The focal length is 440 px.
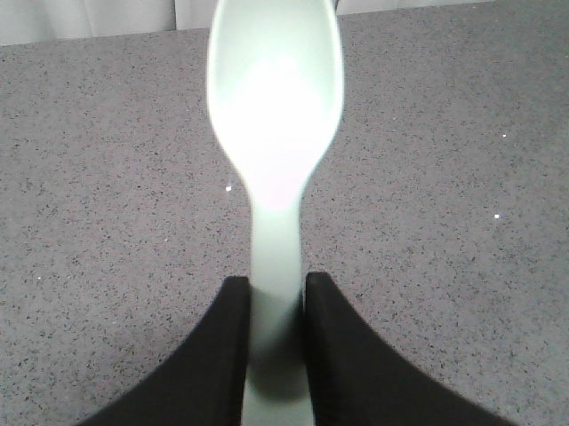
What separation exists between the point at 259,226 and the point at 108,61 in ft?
1.682

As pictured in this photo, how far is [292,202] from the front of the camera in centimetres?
12.1

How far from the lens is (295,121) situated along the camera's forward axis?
0.141 metres

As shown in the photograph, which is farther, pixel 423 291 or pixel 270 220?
pixel 423 291

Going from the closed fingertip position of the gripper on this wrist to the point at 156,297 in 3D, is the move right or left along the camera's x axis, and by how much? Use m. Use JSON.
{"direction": "left", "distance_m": 0.106}

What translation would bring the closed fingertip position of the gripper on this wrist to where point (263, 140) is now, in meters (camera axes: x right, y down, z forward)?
(-0.003, -0.047, 0.019)

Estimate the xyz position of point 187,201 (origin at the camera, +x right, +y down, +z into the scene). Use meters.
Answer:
(-0.090, 0.007, 0.459)

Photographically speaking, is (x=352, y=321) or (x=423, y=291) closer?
(x=352, y=321)

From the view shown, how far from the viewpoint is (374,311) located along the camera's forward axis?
415 millimetres

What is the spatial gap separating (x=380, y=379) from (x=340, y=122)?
1.591 feet

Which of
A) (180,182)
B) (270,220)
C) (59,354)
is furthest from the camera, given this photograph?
(180,182)

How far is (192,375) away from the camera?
0.072 meters

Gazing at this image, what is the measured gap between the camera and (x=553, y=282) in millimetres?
447

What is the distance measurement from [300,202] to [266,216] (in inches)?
14.00

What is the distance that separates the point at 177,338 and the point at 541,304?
34.7 centimetres

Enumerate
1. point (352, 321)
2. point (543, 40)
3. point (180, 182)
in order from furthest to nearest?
point (543, 40)
point (180, 182)
point (352, 321)

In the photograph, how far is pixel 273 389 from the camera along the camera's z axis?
0.365 ft

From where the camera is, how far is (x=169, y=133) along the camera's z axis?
504 millimetres

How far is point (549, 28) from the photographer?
0.675m

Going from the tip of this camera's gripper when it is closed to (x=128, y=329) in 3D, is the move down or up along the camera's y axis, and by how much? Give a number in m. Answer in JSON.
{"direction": "down", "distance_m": 0.087}

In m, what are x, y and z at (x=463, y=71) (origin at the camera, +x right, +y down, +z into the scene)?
(0.259, -0.169, 0.606)

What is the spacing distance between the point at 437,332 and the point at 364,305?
6.9cm

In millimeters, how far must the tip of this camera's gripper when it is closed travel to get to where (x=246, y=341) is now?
19

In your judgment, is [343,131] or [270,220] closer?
[270,220]

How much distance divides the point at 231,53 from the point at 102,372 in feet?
1.060

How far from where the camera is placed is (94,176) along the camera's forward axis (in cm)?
46.5

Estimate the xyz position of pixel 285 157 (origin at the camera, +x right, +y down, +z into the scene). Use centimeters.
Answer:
(0.4, -1.2, 13.7)
